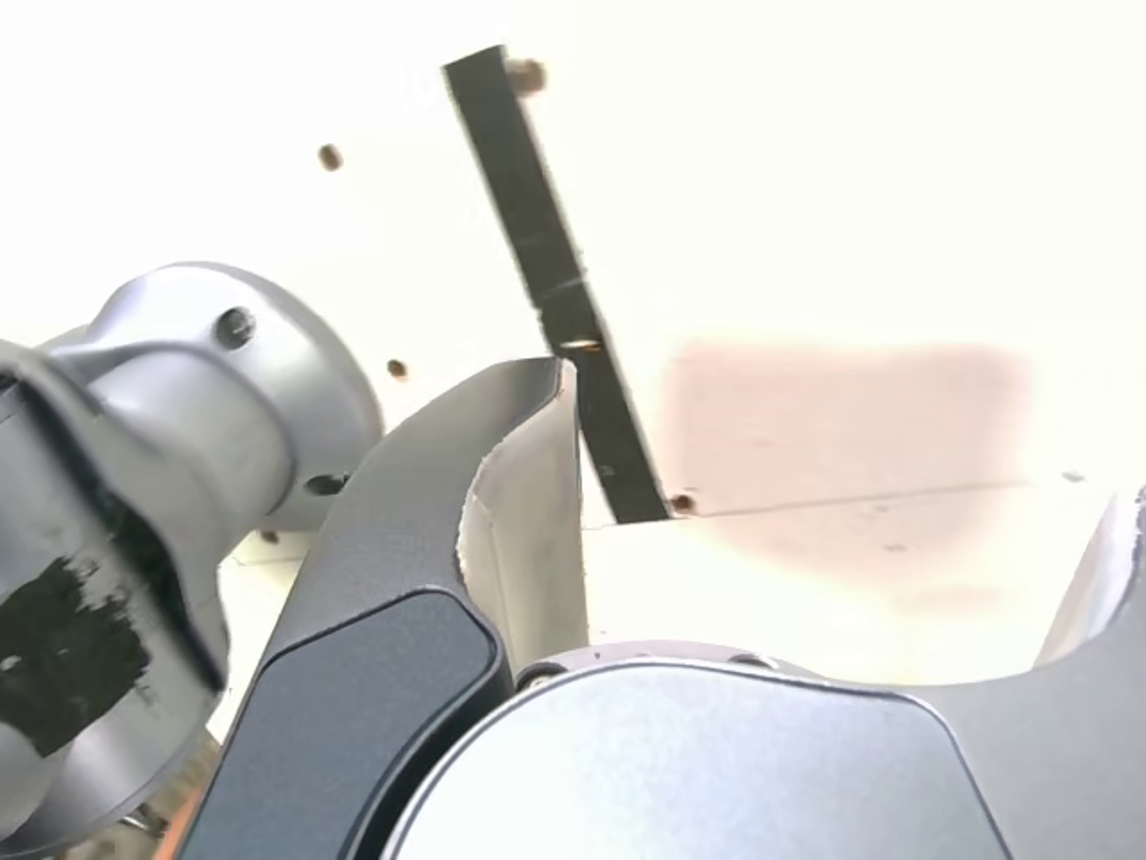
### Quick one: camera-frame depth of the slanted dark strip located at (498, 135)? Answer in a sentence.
Looking through the camera, the slanted dark strip located at (498, 135) is about 18.1 cm away.

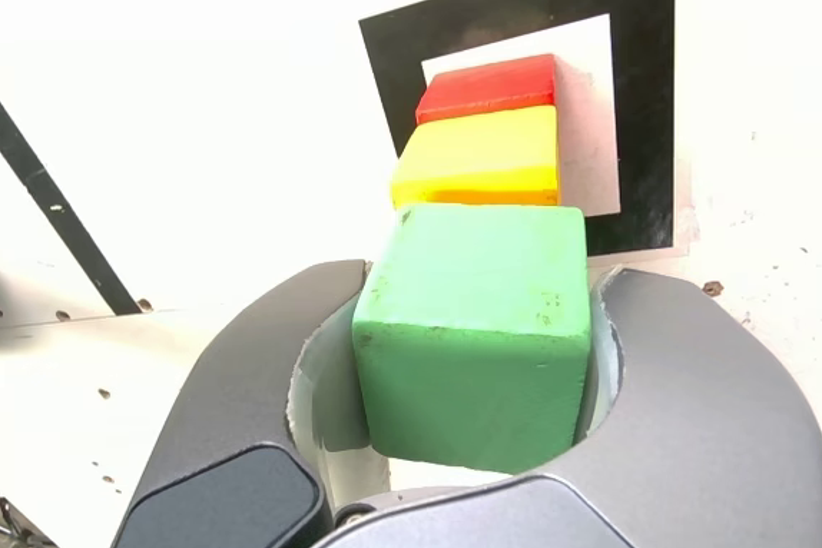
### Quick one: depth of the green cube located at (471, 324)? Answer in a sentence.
Looking through the camera, the green cube located at (471, 324) is about 9.2 cm away.

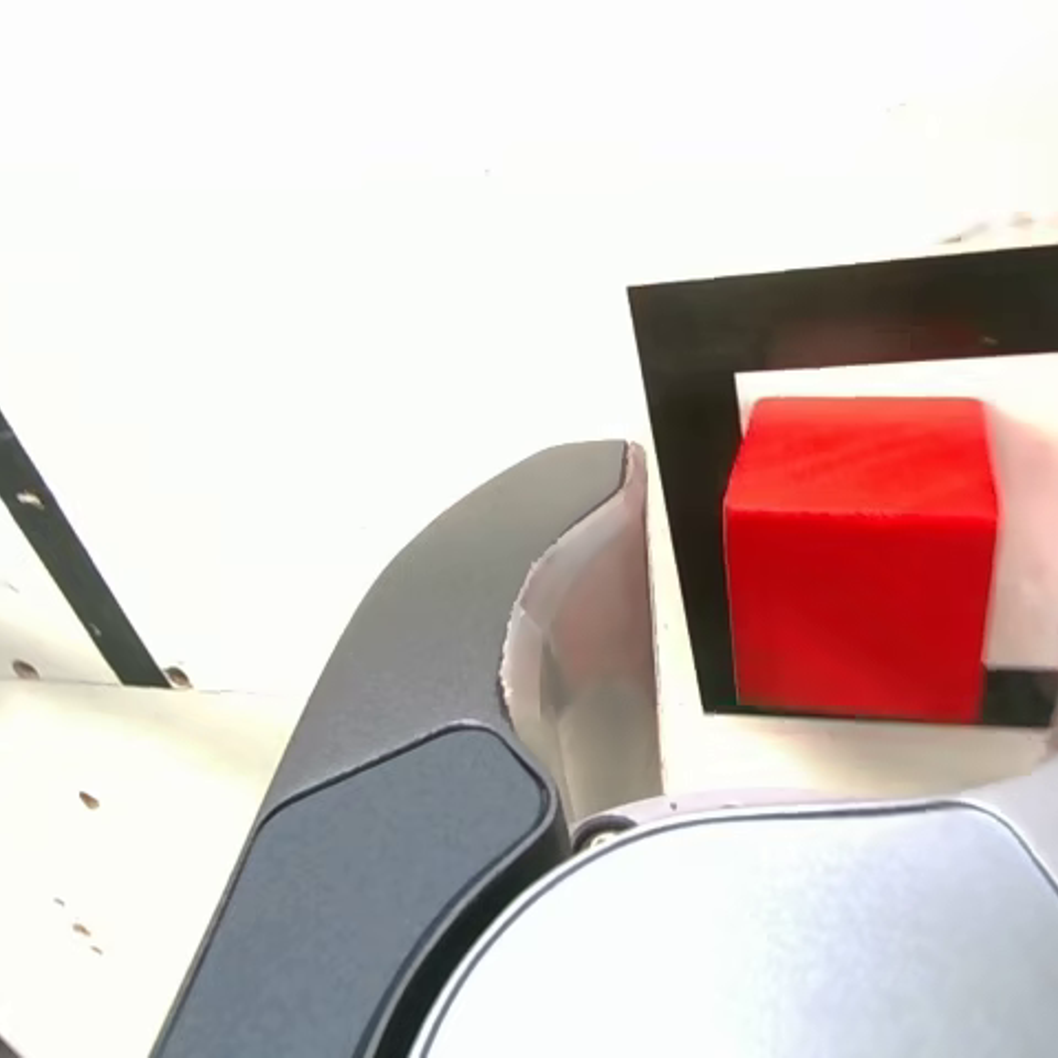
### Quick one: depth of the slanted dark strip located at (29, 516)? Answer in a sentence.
Looking through the camera, the slanted dark strip located at (29, 516) is about 23.7 cm away.

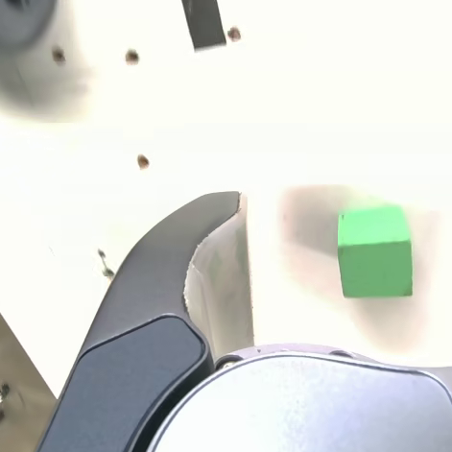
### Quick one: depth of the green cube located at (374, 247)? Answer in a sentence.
Looking through the camera, the green cube located at (374, 247) is about 20.5 cm away.

